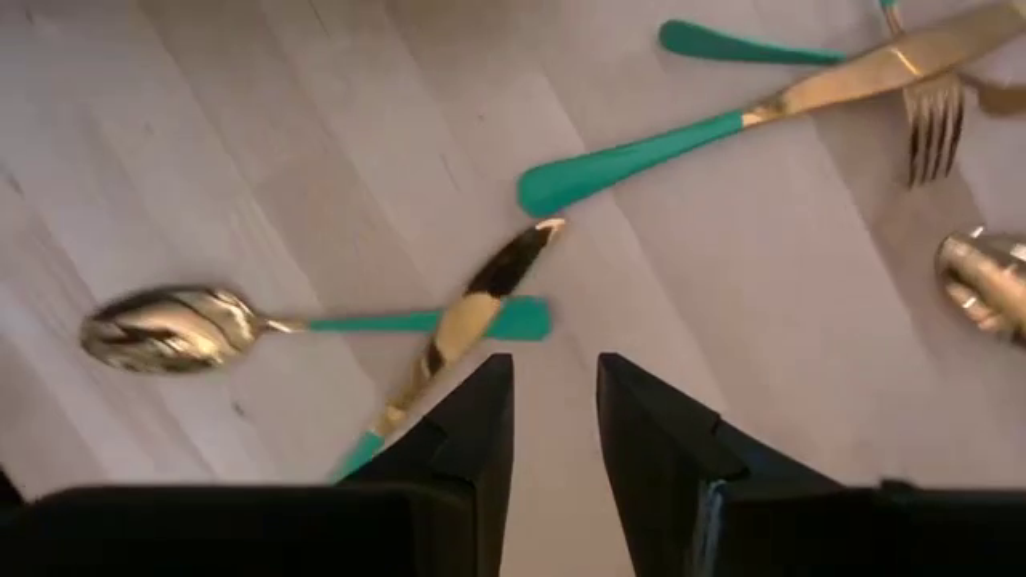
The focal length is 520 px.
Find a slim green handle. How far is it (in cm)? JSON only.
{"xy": [690, 39], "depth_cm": 22.5}
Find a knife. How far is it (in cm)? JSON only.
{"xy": [941, 47], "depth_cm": 20.6}
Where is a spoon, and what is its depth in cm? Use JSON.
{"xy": [172, 329], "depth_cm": 22.2}
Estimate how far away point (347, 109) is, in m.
0.23
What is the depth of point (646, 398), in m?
0.08
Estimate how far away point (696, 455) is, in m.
0.07
